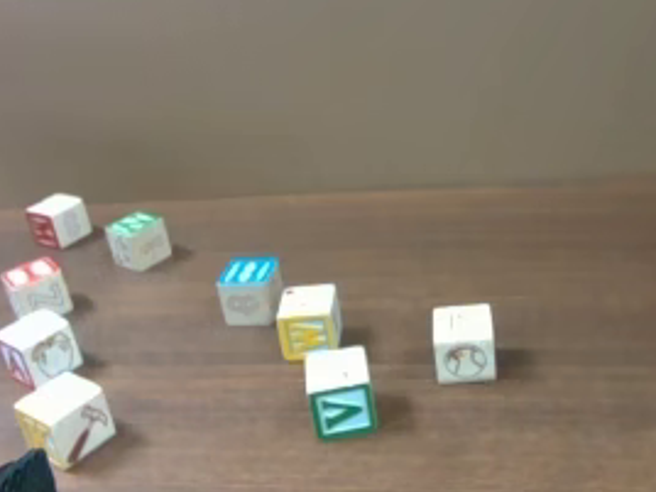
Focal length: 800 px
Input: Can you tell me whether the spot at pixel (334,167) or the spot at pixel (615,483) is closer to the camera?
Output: the spot at pixel (615,483)
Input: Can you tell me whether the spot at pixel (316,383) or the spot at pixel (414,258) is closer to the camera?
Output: the spot at pixel (316,383)
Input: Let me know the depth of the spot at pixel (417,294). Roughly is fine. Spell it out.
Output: nineteen inches
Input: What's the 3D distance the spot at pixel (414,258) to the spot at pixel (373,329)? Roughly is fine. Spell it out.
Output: three inches
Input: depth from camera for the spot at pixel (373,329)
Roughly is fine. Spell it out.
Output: eighteen inches
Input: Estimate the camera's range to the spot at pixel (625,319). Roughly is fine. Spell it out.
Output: seventeen inches
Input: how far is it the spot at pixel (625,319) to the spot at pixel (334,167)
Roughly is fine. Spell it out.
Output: eleven inches
